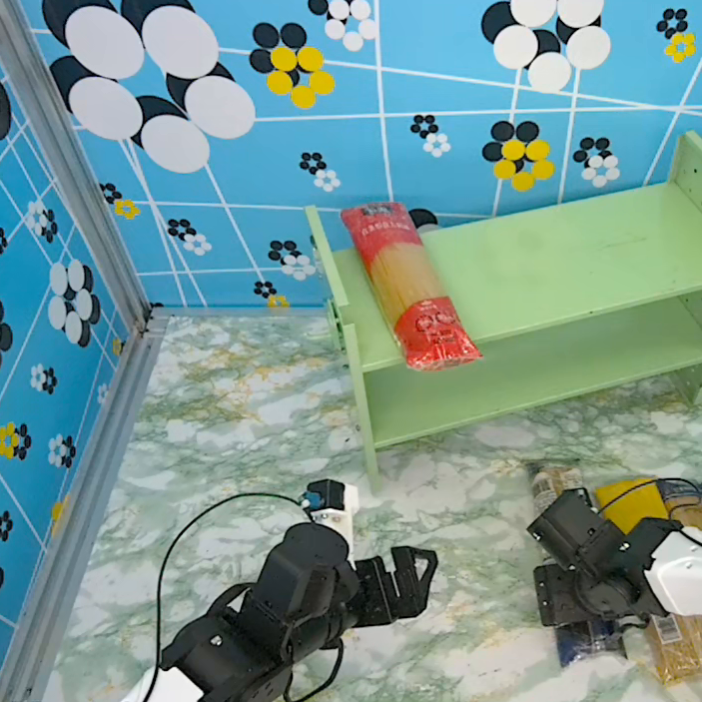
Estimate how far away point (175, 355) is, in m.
1.173
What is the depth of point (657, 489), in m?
0.984
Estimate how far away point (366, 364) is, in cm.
79.9
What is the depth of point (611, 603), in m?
0.678
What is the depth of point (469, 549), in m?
0.959
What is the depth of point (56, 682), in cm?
86.0
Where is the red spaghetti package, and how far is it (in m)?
(432, 332), 0.764 m
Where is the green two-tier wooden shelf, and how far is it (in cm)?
(616, 292), 87.3 cm
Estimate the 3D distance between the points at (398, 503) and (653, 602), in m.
0.438
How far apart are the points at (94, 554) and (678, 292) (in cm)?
81.2
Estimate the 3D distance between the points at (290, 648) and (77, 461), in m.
0.639
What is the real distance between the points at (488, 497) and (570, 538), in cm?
28.7
